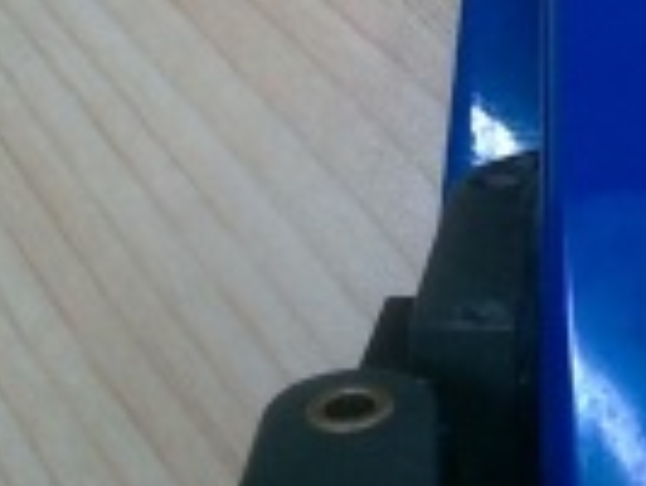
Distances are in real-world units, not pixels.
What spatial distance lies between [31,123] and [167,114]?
0.062ft

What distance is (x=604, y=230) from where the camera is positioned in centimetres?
7.5

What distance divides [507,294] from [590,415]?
1.4cm

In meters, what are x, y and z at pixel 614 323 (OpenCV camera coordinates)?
(0.020, 0.006, 0.070)

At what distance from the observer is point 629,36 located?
0.281ft

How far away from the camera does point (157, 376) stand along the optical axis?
0.137 meters

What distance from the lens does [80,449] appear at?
0.135 meters

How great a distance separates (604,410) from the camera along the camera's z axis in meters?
0.067

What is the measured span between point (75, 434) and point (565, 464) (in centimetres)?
8.3

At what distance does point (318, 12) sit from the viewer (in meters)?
0.158

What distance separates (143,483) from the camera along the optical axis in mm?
131

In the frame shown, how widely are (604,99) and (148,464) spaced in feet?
0.245

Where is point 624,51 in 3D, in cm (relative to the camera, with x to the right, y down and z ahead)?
(2.5, -1.6, 8.5)

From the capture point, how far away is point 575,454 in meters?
0.066

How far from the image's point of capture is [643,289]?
7.1 cm

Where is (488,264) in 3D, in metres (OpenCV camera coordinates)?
(0.013, 0.002, 0.083)
